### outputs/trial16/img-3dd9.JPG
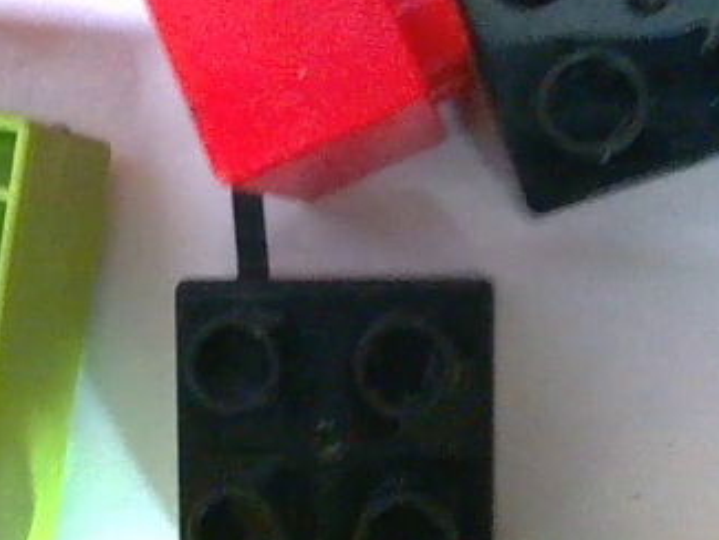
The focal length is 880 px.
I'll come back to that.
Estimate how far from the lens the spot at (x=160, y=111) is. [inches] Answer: It's roughly 4.2 in from the lens.
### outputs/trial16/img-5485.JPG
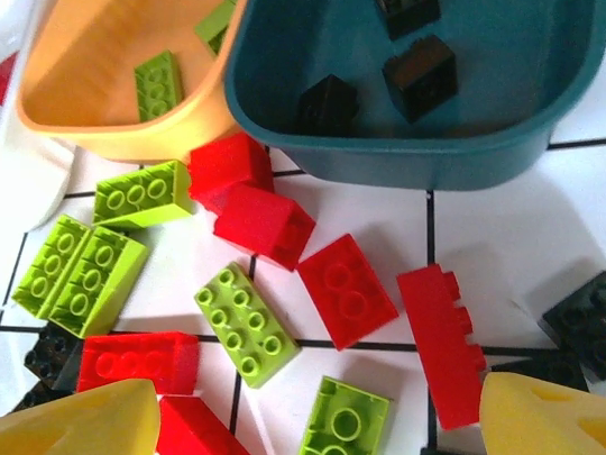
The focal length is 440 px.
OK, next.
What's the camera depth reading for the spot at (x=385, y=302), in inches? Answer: About 7.8 in from the camera.
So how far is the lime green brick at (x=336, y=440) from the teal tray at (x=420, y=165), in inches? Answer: I get 4.9 in.
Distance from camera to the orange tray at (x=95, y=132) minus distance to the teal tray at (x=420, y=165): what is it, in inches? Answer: Depth difference is 2.2 in.
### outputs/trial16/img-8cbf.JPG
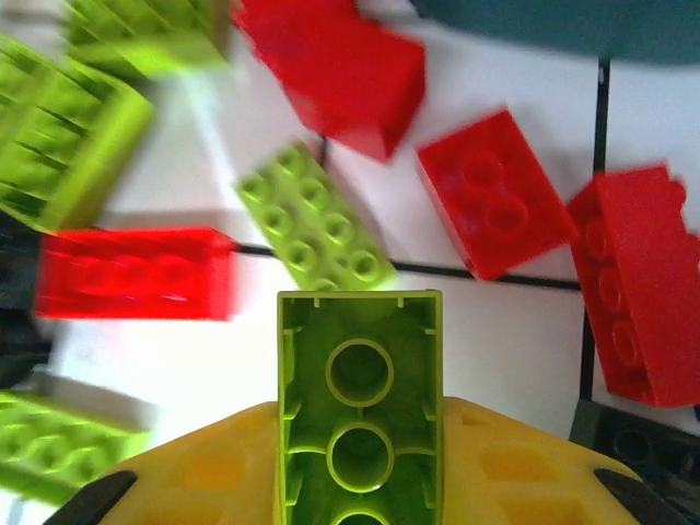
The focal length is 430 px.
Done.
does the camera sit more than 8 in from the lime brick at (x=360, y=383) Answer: No
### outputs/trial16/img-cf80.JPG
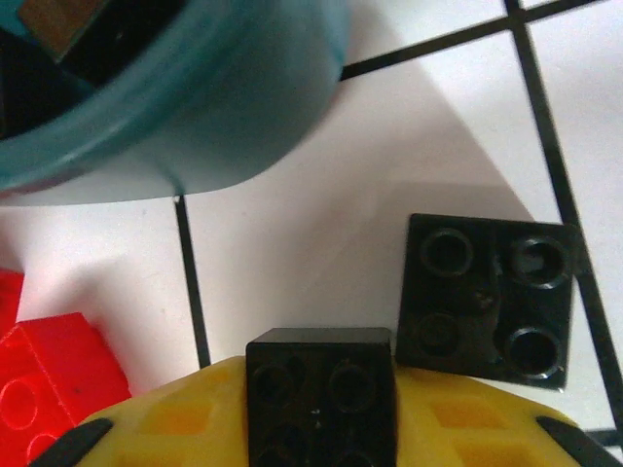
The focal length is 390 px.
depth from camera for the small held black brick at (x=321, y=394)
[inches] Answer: It's roughly 3.3 in from the lens.
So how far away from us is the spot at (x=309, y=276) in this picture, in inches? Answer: Somewhere near 4.1 in.
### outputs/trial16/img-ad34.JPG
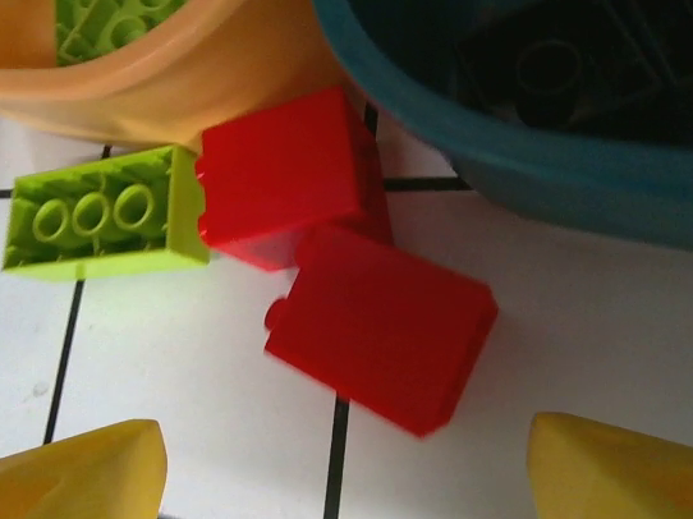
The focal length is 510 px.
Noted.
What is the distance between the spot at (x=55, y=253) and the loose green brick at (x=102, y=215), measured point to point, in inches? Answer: Close to 1.0 in.
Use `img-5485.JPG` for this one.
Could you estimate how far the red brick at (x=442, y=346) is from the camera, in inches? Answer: Roughly 6.9 in.
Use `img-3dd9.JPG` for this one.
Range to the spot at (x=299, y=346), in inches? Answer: I'd estimate 3.3 in.
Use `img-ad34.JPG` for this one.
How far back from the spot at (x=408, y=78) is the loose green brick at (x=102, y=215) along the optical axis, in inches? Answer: Something like 2.9 in.
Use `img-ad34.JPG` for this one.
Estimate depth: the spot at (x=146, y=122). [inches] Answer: It's 4.8 in away.
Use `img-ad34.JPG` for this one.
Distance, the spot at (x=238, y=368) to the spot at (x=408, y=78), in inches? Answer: Roughly 4.0 in.
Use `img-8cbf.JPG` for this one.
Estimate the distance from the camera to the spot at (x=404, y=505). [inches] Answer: The depth is 3.4 in.
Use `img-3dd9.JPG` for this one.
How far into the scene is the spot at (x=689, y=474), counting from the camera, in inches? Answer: Roughly 3.8 in from the viewpoint.
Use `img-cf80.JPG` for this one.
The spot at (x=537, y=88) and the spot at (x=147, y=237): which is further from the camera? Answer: My answer is the spot at (x=147, y=237).
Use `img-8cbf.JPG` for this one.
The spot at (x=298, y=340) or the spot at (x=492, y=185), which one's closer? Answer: The spot at (x=298, y=340).
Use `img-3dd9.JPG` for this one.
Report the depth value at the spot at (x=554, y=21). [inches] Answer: Somewhere near 3.1 in.
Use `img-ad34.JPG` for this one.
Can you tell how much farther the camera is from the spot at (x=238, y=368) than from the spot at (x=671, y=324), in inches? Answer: It's 1.3 in deeper.
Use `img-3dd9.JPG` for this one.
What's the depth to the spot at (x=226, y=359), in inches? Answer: Estimated at 3.3 in.
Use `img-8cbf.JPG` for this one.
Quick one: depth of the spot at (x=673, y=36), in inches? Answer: Close to 5.0 in.
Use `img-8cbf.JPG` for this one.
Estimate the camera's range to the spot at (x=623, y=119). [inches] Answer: Looks like 5.9 in.
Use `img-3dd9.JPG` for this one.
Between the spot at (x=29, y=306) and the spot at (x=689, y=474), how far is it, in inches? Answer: Close to 2.9 in.
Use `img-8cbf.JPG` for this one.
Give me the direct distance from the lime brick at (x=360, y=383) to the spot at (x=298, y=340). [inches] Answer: That's roughly 0.7 in.
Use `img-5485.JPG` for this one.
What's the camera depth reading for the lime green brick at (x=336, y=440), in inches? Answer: Depth: 7.5 in.
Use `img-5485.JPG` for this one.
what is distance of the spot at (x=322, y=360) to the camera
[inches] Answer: 8.7 in.
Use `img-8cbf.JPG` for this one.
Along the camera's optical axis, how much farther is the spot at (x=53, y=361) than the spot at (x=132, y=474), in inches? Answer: Close to 4.3 in.
